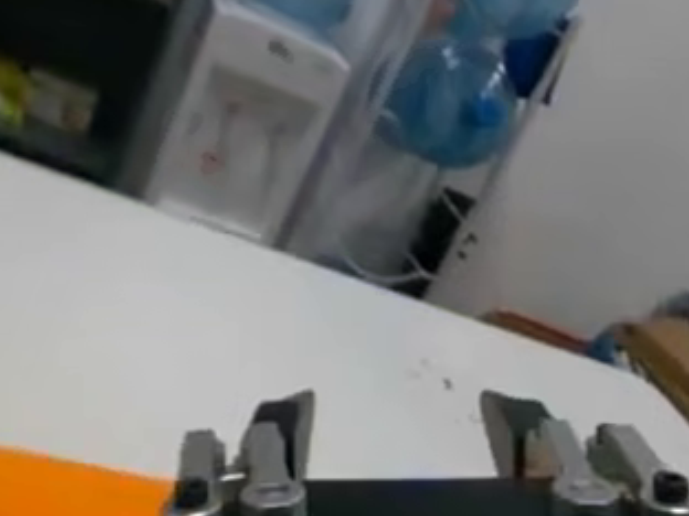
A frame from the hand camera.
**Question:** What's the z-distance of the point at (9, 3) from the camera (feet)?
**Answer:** 5.3 ft

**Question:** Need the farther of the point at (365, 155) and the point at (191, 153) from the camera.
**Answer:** the point at (365, 155)

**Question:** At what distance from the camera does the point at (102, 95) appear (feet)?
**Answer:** 5.7 ft

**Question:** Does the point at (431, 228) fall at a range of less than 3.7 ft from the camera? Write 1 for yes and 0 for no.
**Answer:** 0

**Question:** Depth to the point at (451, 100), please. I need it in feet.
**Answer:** 5.0 ft

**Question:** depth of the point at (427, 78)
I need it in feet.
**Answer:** 5.2 ft

